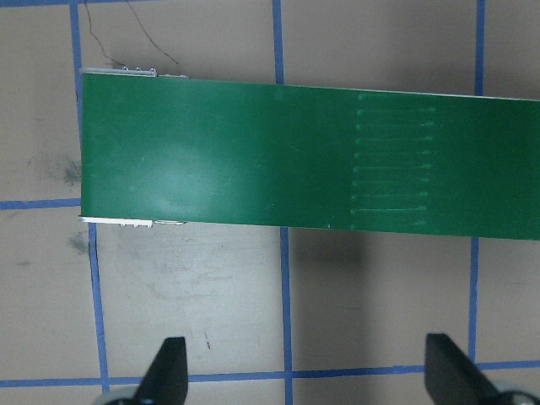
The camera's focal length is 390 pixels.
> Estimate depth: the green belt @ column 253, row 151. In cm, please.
41.5 cm
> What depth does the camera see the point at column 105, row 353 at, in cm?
51.2 cm
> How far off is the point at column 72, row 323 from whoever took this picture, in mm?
508 mm
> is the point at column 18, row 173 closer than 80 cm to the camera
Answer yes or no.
Yes
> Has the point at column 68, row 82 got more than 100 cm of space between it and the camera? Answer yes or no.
No
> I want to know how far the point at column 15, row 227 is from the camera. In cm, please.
49.5 cm
